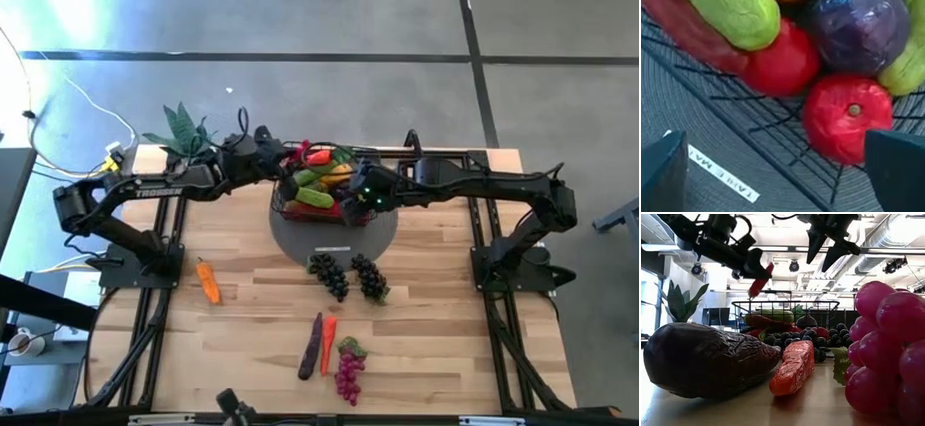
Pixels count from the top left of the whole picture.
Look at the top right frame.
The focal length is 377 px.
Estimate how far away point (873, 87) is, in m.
0.26
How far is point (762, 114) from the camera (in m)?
0.33
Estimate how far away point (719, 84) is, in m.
0.34
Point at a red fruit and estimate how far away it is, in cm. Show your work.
Pixel: (846, 116)
Endpoints: (816, 149), (874, 81)
Size in pixels = sqrt((874 - 816)**2 + (149 - 81)**2) = 89 px
Actual size ~ 6.3 cm
Distance = focal length * actual size / size in pixels = 377 * 6.3 / 89 = 26.7 cm
